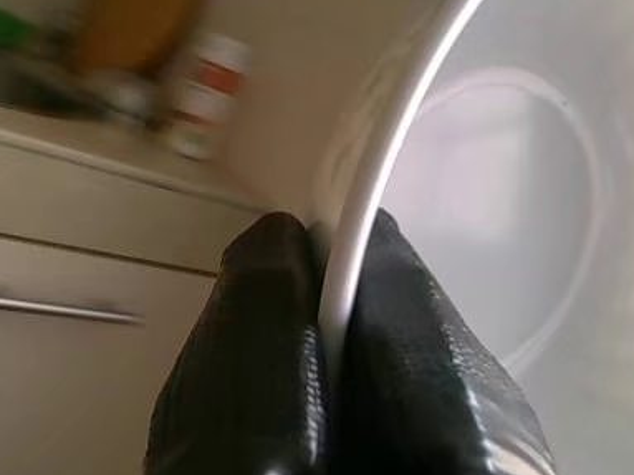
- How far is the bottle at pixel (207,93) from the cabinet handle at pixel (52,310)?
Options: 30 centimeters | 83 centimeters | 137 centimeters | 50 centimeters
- 30 centimeters
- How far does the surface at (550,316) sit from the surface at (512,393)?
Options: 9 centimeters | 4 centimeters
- 9 centimeters
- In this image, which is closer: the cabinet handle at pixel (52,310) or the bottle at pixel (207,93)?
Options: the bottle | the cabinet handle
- the cabinet handle
